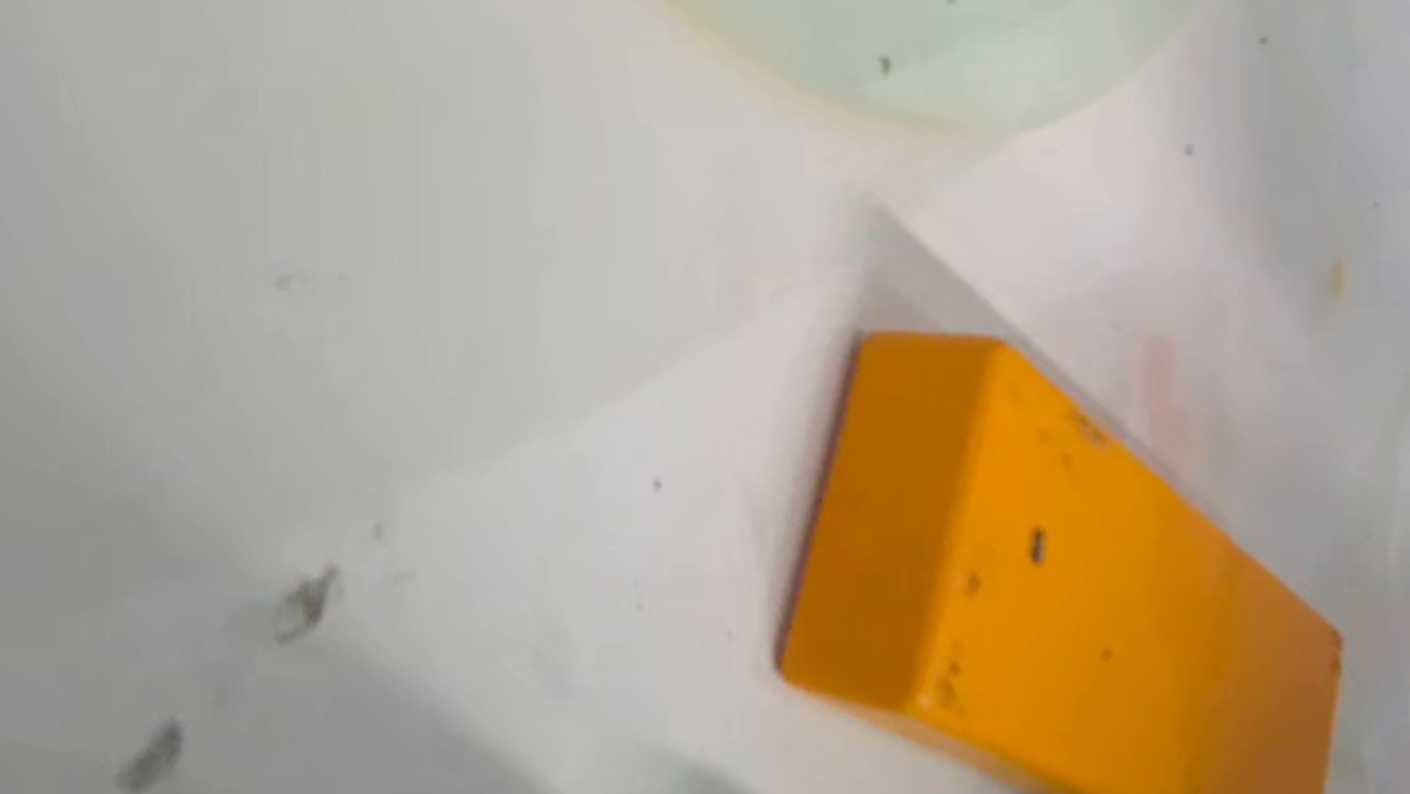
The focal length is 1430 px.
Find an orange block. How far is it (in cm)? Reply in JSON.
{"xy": [1029, 604], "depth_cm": 11.4}
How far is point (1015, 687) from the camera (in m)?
0.113
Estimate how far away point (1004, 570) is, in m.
0.111
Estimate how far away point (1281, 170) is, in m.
0.189
